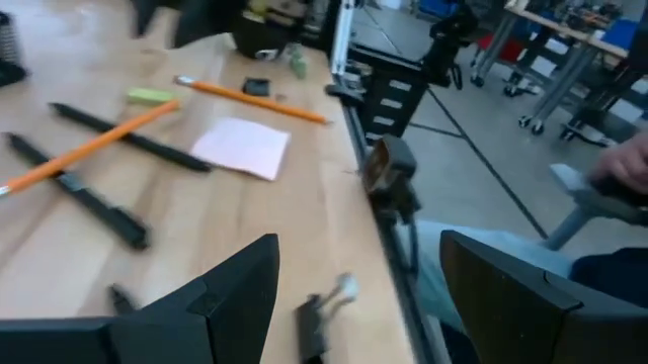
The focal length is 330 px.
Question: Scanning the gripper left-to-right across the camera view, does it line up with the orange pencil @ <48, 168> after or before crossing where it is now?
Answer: before

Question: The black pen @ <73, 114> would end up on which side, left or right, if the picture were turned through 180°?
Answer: right

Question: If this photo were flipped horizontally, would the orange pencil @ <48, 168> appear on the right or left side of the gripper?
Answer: right

